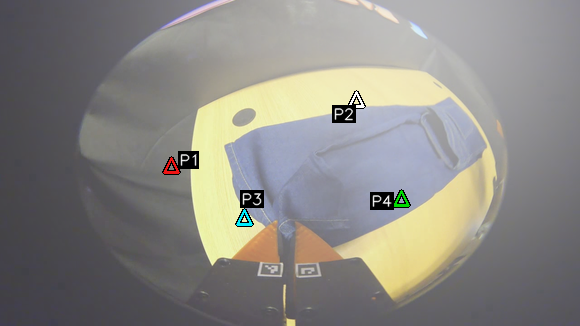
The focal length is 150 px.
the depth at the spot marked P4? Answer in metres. Approx. 0.161 meters
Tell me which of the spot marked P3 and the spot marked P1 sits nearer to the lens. The spot marked P3
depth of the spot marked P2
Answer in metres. Approx. 0.265 meters
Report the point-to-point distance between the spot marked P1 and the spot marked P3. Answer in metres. Approx. 0.426 meters
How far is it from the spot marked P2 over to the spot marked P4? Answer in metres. Approx. 0.245 meters
